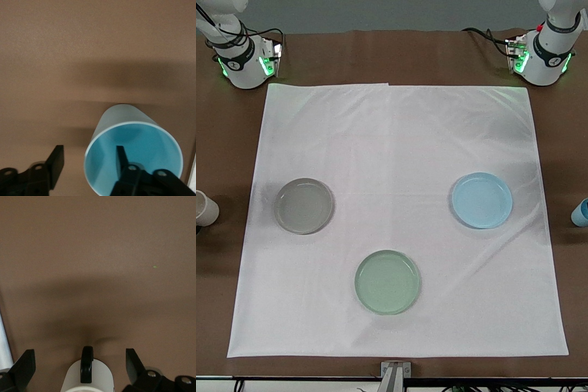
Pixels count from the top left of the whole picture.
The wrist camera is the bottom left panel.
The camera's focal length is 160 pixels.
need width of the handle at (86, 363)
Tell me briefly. The width of the handle at (86, 363) is 1.7 cm.
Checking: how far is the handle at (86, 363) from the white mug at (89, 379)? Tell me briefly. Straight-line distance, the handle at (86, 363) to the white mug at (89, 379): 2.3 cm.
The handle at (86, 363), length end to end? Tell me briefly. The physical length of the handle at (86, 363) comes to roughly 5.8 cm.
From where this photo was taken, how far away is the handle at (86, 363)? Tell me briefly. From the lens, the handle at (86, 363) is about 23.7 cm away.
